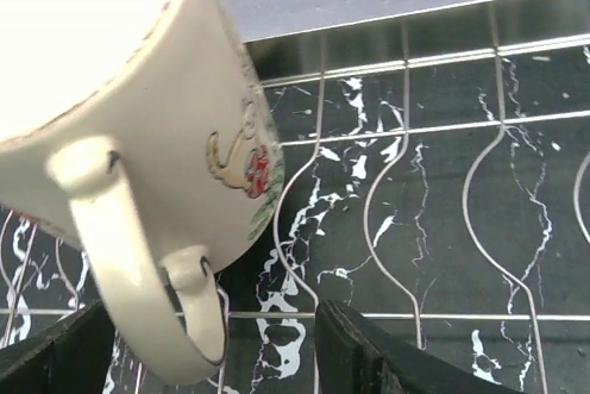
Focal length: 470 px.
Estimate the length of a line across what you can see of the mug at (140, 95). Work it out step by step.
True size ≈ 8.2 cm
Edges: (29, 216), (223, 6)
Apparent size = √((223 - 29)² + (216 - 6)²) = 286 px
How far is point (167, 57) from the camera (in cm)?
11.3
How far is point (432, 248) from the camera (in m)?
0.227
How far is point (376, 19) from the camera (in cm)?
26.4
